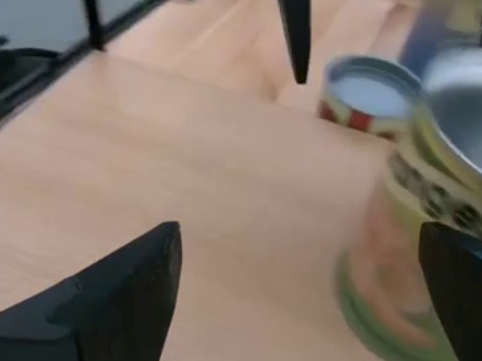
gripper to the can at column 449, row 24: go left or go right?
right
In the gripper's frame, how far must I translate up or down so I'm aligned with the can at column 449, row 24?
up 39mm
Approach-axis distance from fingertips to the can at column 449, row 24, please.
approx. 237mm
